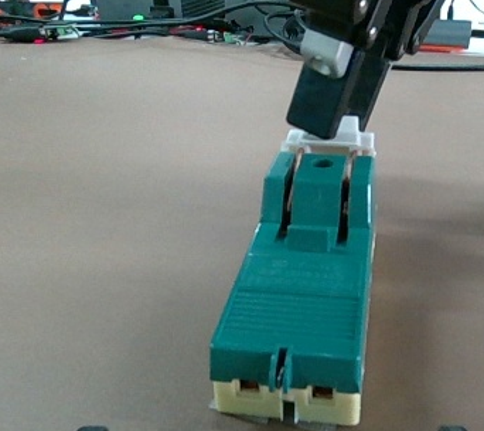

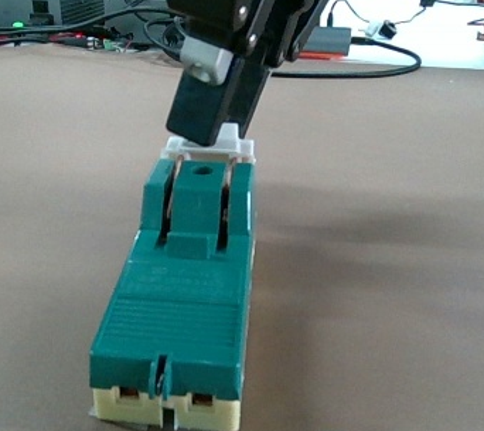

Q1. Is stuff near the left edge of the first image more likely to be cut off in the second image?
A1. yes

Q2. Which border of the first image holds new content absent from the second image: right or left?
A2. left

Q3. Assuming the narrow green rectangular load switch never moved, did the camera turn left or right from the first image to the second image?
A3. right

